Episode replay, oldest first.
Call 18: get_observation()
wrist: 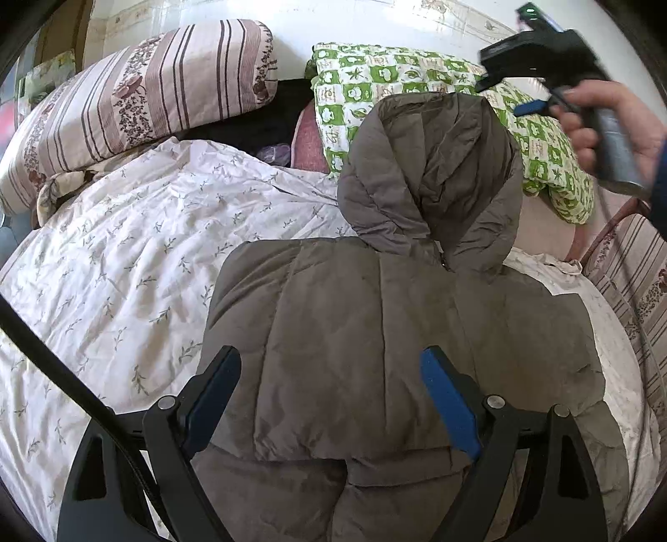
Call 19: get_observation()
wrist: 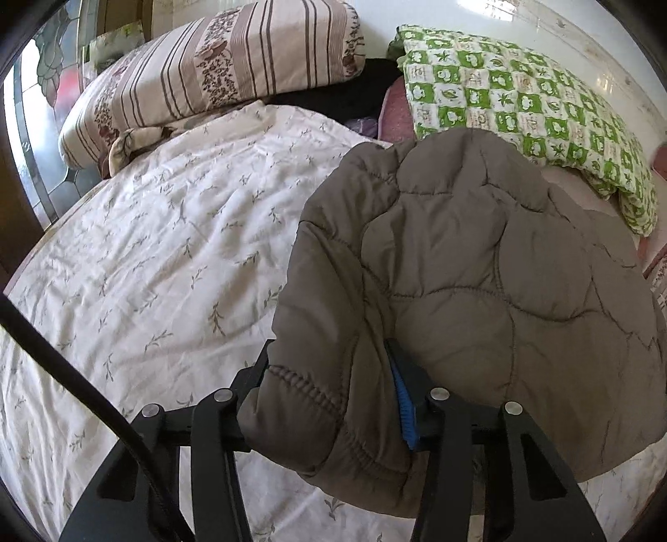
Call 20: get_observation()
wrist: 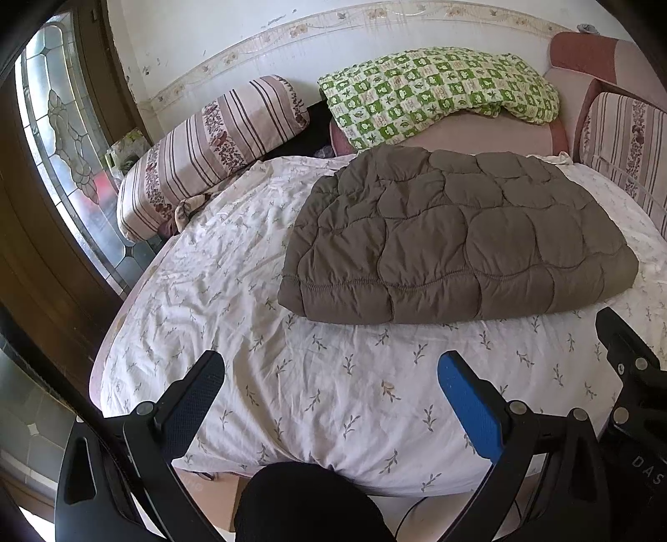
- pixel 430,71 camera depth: 0.475 m.
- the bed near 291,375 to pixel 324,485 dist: 0.131 m.
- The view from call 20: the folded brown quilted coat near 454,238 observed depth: 0.254 m.
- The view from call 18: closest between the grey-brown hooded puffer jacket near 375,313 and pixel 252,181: The grey-brown hooded puffer jacket near 375,313.
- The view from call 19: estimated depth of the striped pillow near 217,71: 0.312 m.
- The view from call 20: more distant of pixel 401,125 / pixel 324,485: Pixel 401,125.
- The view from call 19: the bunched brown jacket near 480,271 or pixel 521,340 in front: Pixel 521,340.
